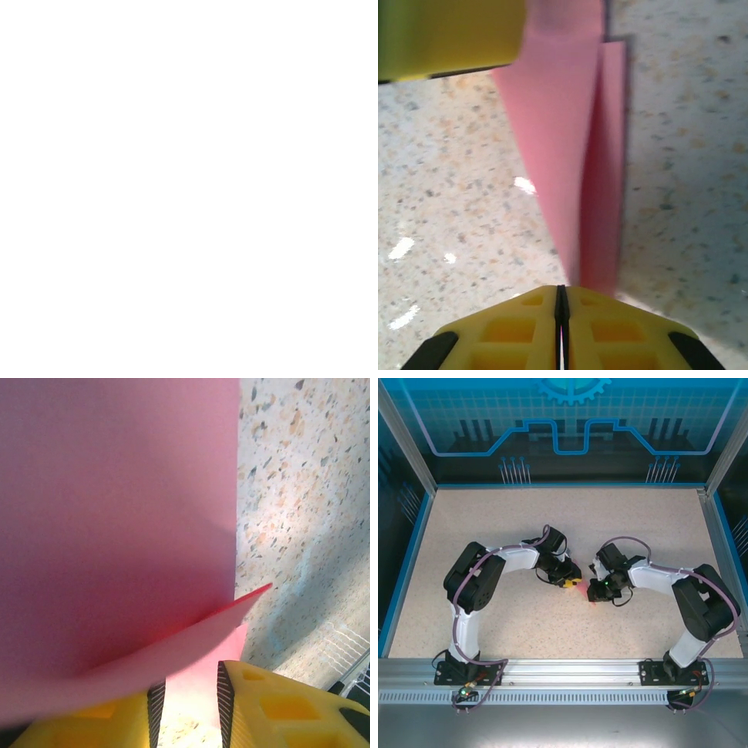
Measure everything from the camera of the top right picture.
vertical distance from gripper axis to the pink paper near (572, 153) (end-effector frame)?
A: 0.041 m up B: 0.041 m down
A: 0.041 m up
To get my fingers lined up with the pink paper near (572, 153), which way and how far do I move sideways? Answer in metres.
0.003 m to the right
